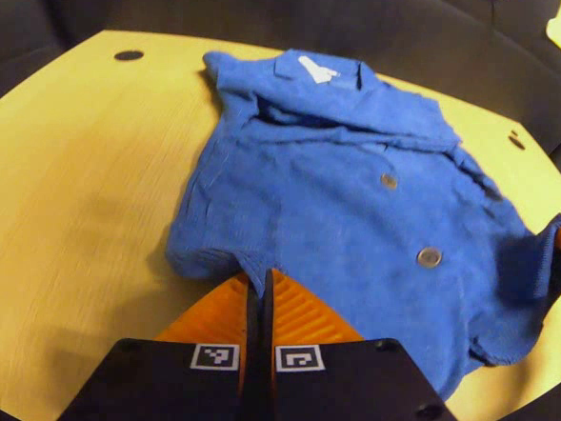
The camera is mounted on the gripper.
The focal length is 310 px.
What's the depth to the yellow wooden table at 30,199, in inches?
8.2 inches
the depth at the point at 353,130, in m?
0.338 metres
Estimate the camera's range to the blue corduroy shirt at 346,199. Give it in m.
0.278 metres
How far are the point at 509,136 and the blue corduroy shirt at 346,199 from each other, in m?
0.536 metres
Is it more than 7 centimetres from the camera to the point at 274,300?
yep
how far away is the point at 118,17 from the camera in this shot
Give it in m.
0.449 metres
